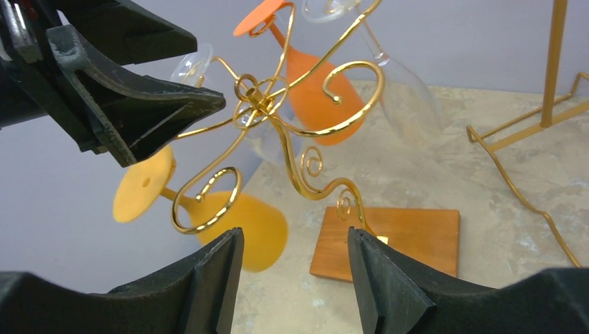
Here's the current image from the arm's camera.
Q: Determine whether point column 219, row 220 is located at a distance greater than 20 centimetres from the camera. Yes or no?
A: Yes.
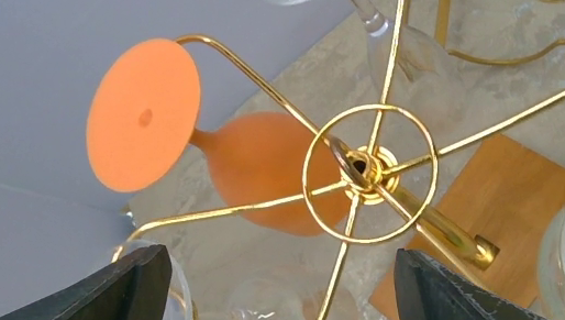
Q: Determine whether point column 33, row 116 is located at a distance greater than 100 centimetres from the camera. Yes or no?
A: No.
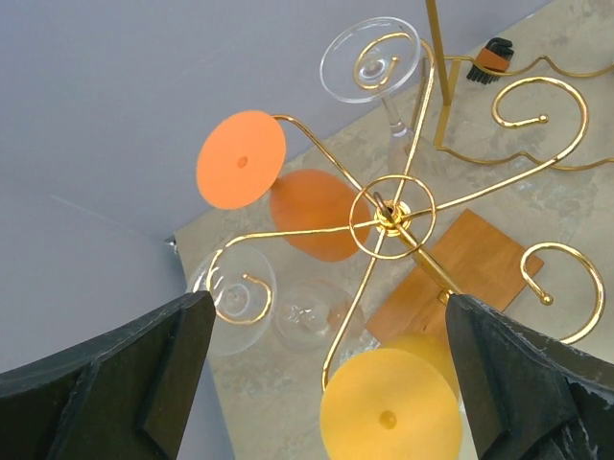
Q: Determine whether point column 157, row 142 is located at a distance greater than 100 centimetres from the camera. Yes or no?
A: No.
